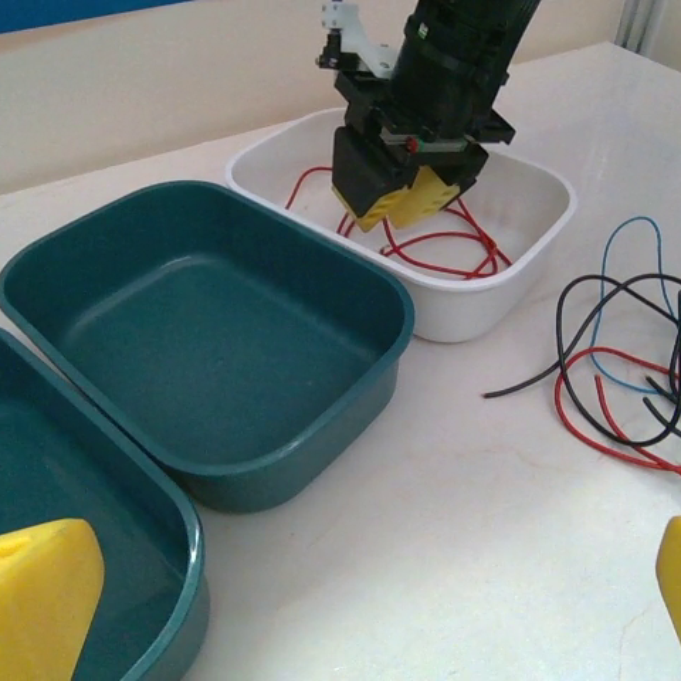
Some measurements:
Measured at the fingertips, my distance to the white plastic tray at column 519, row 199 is thirty-nine centimetres.
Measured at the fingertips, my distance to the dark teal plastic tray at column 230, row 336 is thirty-one centimetres.
